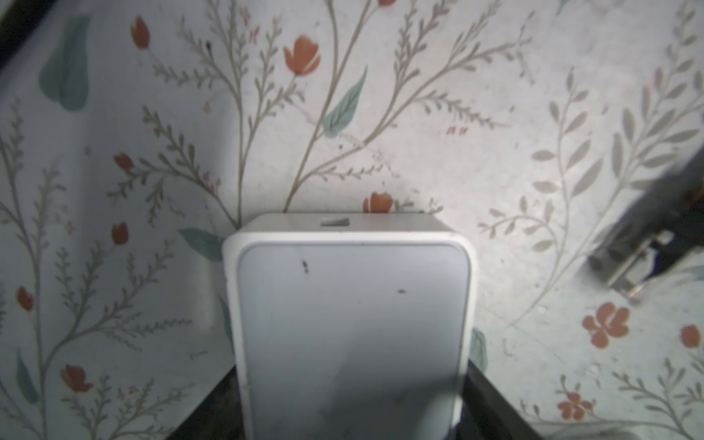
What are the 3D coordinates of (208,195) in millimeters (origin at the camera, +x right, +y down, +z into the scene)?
(-54, -9, 93)

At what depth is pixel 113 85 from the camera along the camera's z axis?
87 mm

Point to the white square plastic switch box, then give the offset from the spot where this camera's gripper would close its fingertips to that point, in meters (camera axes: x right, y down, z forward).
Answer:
(350, 324), offset (0.000, -0.023, -0.023)

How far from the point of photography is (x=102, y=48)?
0.09 meters

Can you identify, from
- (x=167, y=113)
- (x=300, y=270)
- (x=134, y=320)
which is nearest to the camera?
(x=300, y=270)

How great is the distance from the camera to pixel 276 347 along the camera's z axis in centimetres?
7.2

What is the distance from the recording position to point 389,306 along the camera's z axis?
0.07 metres

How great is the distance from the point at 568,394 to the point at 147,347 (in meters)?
0.18

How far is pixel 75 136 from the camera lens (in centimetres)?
9.2

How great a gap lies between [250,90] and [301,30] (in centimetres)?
2.4

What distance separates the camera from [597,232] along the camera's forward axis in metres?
0.09

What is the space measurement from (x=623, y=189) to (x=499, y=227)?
40 mm

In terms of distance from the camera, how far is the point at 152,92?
8.7 cm

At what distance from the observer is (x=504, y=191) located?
8.4 centimetres

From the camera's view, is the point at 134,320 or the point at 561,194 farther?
the point at 134,320

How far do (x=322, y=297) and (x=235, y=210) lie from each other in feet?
0.16

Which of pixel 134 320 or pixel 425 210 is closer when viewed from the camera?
pixel 425 210

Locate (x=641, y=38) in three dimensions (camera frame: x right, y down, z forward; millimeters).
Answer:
(84, -50, 72)
